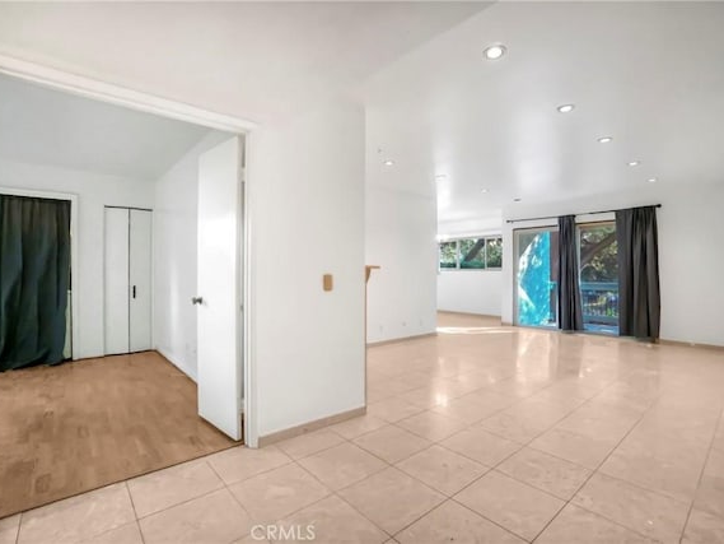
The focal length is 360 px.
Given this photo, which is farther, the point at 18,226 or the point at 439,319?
the point at 439,319

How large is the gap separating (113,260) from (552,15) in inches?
236

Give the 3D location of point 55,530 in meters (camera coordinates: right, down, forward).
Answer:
(-1.46, 1.23, 1.75)

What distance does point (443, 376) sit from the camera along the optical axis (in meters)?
4.26

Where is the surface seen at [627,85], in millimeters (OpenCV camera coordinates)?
(2045, -1427, 2722)

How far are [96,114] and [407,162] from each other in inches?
132

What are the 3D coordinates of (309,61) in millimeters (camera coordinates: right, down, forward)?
(-258, -1047, 1800)

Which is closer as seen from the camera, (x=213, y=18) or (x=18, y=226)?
(x=213, y=18)

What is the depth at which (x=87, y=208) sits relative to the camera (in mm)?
5190

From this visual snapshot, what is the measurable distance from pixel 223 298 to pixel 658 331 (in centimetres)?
707

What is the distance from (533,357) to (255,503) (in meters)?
4.48

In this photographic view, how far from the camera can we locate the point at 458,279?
10196 mm

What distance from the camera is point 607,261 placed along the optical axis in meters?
7.10

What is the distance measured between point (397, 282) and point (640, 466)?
4.45 m

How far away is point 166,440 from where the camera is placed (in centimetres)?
269

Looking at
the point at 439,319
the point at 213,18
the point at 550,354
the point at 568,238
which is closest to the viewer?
the point at 213,18

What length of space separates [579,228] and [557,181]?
2.02 m

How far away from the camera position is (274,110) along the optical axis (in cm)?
243

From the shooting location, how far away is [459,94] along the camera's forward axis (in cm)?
290

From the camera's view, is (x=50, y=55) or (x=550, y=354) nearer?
(x=50, y=55)

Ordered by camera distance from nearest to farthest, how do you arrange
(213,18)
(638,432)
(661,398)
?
(213,18)
(638,432)
(661,398)

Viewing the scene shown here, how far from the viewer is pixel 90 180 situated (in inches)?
205

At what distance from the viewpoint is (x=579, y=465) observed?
226 cm
